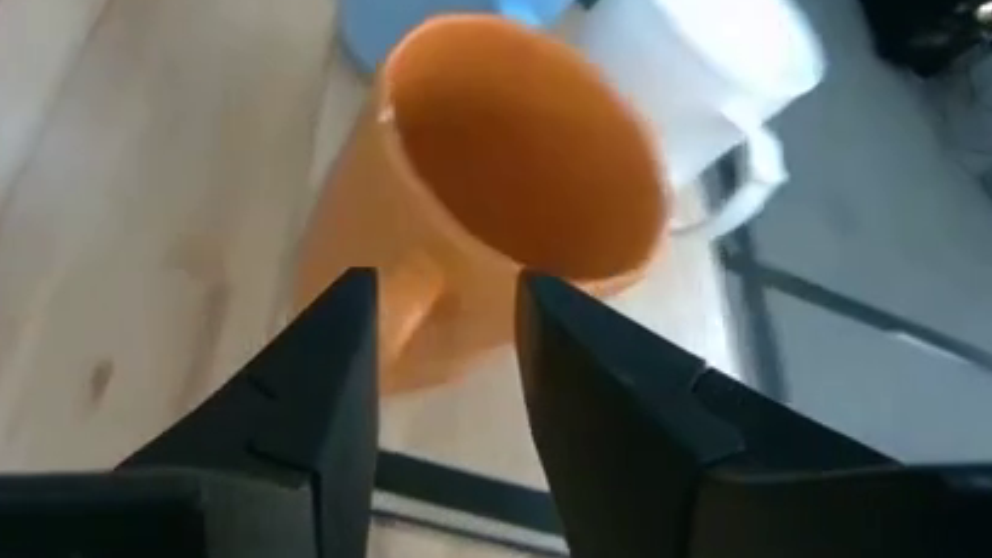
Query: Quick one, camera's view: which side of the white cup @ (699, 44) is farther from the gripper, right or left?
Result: right
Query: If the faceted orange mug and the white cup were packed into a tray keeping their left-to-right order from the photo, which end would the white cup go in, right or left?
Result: right
